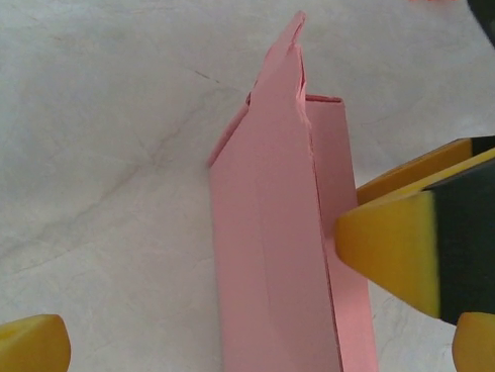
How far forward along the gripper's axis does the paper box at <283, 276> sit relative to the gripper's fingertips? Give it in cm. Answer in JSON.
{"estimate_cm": 4.1}
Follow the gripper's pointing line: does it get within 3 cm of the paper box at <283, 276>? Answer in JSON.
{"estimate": true}
